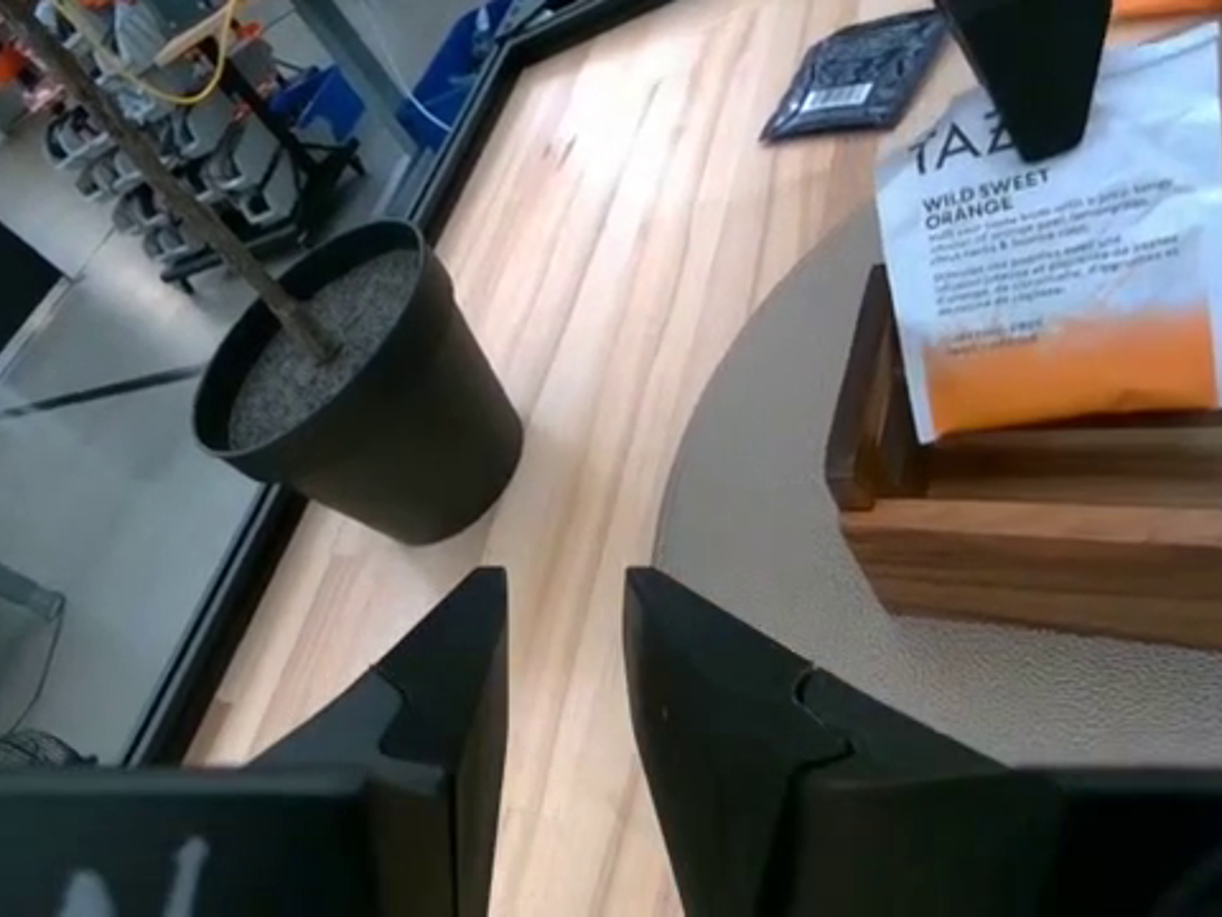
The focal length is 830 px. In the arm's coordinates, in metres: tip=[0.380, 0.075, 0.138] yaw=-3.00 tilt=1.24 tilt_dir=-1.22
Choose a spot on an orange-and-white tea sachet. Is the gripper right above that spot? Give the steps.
Orange-and-white tea sachet: at (1060, 243)
Spot straight below the gripper: below the picture
Gap right in the picture ≈ 0.099 m
Gap up in the picture ≈ 0.100 m
Picture right, in the arm's axes = (cos(yaw), sin(yaw)) = (cos(-3.00), sin(-3.00)) = (-0.990, -0.141)
Picture up, in the arm's axes = (-sin(yaw), cos(yaw)) = (0.141, -0.990)
Move = gap right × picture right + gap up × picture up = 0.099 × (-0.990, -0.141) + 0.100 × (0.141, -0.990) = (-0.084, -0.113) m
New position = tip + move = (0.380, 0.075) + (-0.084, -0.113) = (0.296, -0.038) m
Distance to move = √((-0.084)² + (-0.113)²) = 0.141 m
Lined up (within 0.02 m)? 0.141 ≥ 0.02, so no
